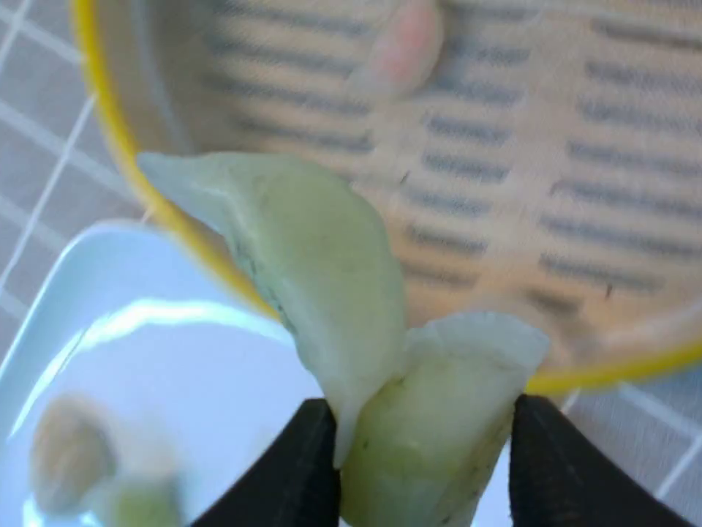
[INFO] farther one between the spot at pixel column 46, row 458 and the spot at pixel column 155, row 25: The spot at pixel column 46, row 458.
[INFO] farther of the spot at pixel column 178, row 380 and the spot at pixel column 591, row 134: The spot at pixel column 178, row 380.
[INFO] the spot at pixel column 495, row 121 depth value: 21.2 centimetres.
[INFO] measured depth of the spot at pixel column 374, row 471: 10.1 centimetres.
